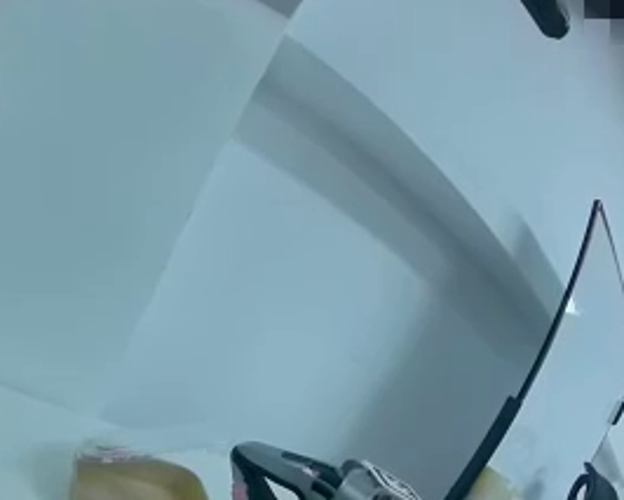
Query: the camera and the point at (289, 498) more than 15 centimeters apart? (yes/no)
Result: Yes.
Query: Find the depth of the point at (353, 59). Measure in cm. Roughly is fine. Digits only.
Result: 68
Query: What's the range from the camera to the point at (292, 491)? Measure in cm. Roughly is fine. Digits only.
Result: 28
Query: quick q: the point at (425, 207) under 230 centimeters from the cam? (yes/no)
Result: Yes.
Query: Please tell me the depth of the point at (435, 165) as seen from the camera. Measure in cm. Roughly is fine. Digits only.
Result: 80
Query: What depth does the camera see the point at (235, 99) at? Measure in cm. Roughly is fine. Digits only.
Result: 54
